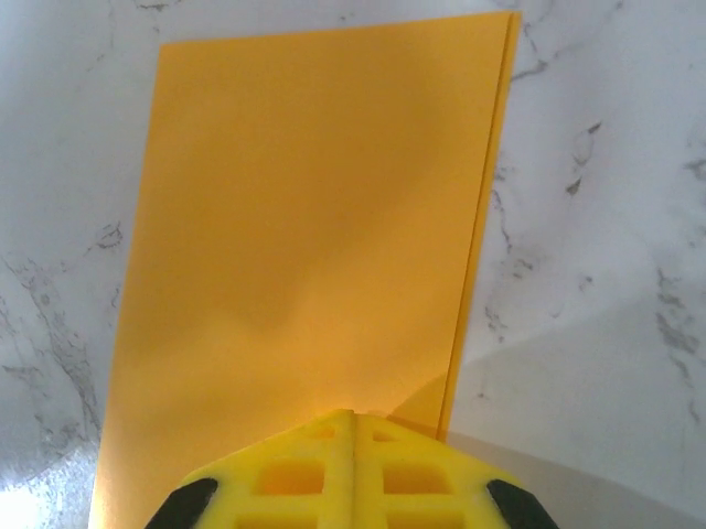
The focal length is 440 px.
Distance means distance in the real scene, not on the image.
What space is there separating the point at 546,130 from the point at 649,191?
0.019m

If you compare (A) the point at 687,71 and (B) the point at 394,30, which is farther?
(B) the point at 394,30

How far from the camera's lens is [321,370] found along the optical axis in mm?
97

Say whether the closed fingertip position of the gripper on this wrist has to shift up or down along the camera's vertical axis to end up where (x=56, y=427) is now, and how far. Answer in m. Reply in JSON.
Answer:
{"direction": "down", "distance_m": 0.021}

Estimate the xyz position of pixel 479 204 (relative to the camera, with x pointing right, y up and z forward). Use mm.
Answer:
(24, 12, 82)

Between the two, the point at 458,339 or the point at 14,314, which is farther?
the point at 14,314

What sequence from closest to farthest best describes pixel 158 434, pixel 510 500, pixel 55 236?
pixel 510 500 < pixel 158 434 < pixel 55 236

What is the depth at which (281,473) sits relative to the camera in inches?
2.82

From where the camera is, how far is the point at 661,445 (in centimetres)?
6.9

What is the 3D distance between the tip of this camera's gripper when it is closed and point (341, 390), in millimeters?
10

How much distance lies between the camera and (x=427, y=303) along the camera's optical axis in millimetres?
86

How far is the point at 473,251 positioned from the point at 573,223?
0.018m

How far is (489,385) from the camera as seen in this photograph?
8.2 cm

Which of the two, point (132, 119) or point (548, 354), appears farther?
point (132, 119)

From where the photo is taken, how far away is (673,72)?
0.068 m

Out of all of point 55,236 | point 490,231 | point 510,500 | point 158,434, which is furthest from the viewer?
point 55,236

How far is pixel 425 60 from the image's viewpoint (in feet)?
0.285

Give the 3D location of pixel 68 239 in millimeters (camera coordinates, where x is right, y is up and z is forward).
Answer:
(-98, 10, 149)

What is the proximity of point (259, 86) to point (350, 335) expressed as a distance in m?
0.065

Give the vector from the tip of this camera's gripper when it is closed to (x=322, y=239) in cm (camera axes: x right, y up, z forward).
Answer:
(-0.7, 4.2, 0.4)

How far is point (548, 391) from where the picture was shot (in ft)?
0.252

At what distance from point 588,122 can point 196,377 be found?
0.107 meters

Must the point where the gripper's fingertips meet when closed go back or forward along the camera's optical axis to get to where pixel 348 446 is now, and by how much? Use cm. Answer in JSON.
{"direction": "back", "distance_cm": 1.9}

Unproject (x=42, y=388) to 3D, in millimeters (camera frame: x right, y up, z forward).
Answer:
(-114, -44, 158)

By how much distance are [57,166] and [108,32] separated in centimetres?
5.0

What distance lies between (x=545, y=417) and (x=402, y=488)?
28 mm

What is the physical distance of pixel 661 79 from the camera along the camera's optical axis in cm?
6.9
